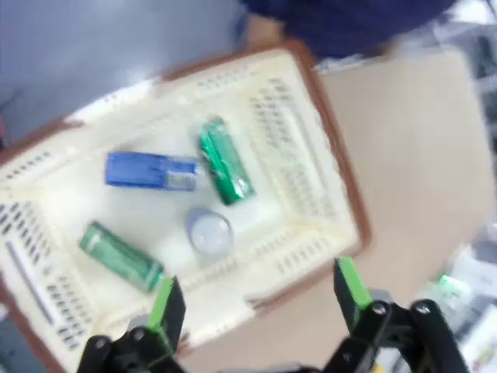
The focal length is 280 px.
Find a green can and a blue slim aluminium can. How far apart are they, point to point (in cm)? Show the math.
Green can: pixel (226, 162), depth ~ 40.4 cm
Blue slim aluminium can: pixel (151, 170), depth ~ 38.1 cm
Difference in the image plane ~ 10.5 cm
Depth difference = 40.4 - 38.1 = 2.3 cm
Distance = sqrt(difference in the image plane**2 + depth difference**2) = sqrt(10.5**2 + 2.3**2) = 10.7 cm
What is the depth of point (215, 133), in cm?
39.7
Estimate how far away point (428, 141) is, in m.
0.619
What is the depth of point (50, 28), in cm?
90.0
